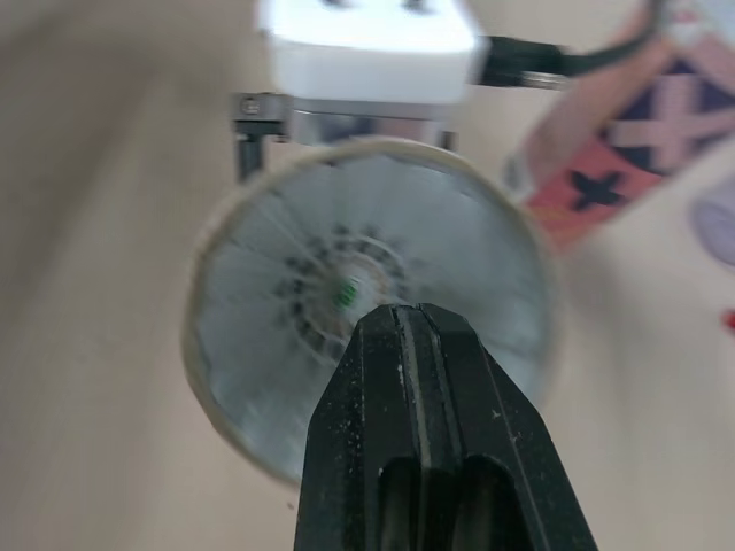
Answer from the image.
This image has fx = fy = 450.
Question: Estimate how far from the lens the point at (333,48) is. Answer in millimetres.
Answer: The depth is 87 millimetres.

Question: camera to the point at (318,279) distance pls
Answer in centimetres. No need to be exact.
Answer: It's roughly 13 centimetres from the lens.

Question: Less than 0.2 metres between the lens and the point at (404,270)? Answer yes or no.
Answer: Yes

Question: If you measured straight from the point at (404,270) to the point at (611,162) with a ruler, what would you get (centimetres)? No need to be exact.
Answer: My estimate is 13 centimetres.

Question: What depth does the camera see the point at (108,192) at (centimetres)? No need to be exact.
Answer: The camera is 21 centimetres from the point at (108,192).

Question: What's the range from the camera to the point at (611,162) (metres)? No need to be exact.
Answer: It's 0.20 metres away.

